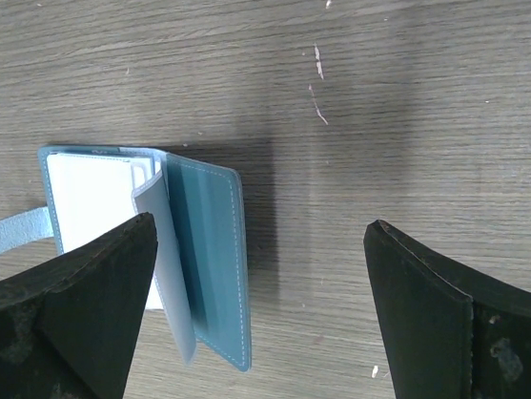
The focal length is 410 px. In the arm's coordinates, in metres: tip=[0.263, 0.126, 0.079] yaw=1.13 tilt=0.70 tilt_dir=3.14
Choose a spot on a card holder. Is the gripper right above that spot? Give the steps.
Card holder: at (110, 182)
Going straight down, the gripper lands at: (307, 180)
Offset right in the image ≈ -0.113 m
Offset up in the image ≈ -0.008 m
Image right, in the arm's axes = (cos(yaw), sin(yaw)) = (cos(1.13), sin(1.13)) = (0.427, 0.904)
Image up, in the arm's axes = (-sin(yaw), cos(yaw)) = (-0.904, 0.427)
Move = offset right × image right + offset up × image up = -0.113 × (0.427, 0.904) + (-0.008) × (-0.904, 0.427) = (-0.041, -0.106) m
New position = tip + move = (0.263, 0.126) + (-0.041, -0.106) = (0.222, 0.020) m
Length of the move = √((-0.041)² + (-0.106)²) = 0.114 m
Lined up (within 0.02 m)? 0.114 ≥ 0.02, so no
